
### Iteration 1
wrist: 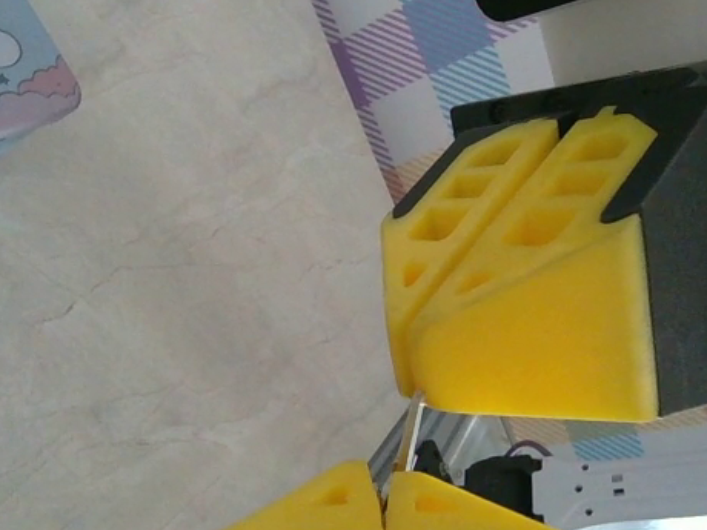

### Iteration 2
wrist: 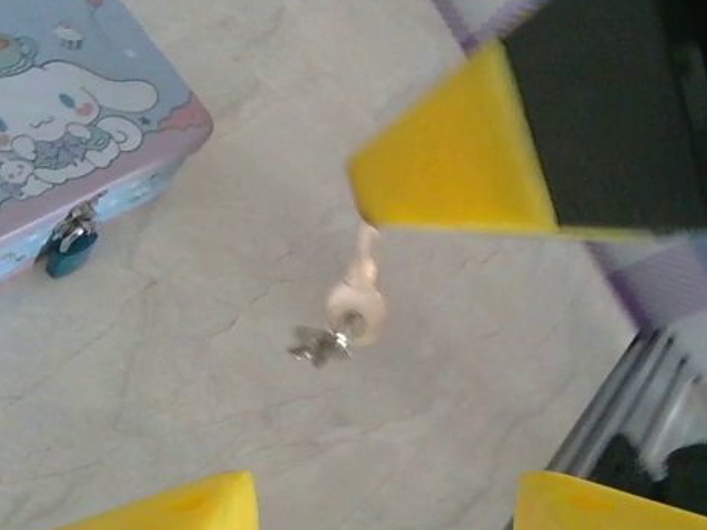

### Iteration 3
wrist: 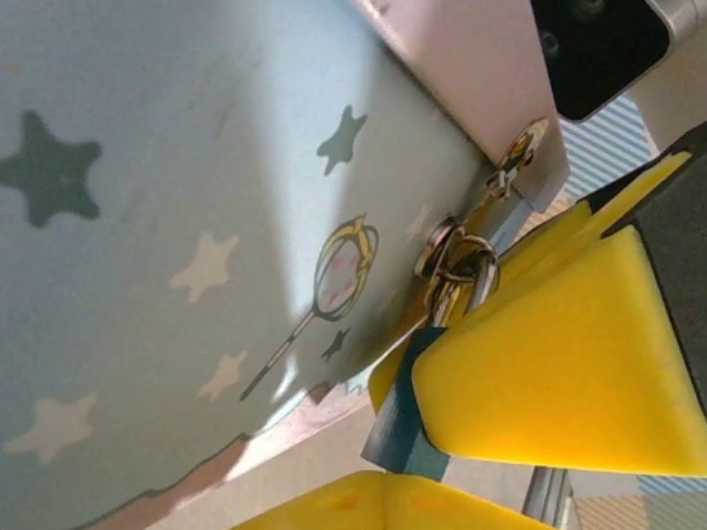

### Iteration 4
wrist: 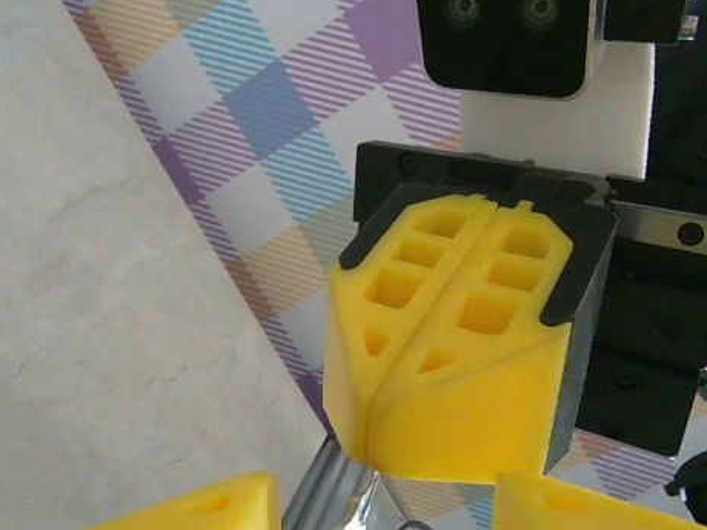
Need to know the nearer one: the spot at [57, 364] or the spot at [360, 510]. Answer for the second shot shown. the spot at [57, 364]
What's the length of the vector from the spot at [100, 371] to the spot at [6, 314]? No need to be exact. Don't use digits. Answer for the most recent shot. eight centimetres
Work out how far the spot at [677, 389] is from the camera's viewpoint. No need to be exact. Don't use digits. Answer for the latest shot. fifteen centimetres
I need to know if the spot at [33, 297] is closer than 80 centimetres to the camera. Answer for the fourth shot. yes
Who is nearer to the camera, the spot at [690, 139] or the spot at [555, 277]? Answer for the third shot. the spot at [555, 277]
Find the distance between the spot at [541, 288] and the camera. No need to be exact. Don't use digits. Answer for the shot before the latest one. eight centimetres
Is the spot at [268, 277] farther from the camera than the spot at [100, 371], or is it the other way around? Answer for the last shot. the spot at [268, 277]
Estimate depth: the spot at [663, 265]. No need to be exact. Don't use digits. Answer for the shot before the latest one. eight centimetres
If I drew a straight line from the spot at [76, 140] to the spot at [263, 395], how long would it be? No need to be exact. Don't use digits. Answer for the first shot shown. twenty-two centimetres
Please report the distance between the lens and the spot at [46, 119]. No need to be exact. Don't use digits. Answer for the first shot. thirty centimetres
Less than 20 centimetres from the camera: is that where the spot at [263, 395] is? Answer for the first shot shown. no
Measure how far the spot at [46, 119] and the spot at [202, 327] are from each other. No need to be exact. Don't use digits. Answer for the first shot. eighteen centimetres
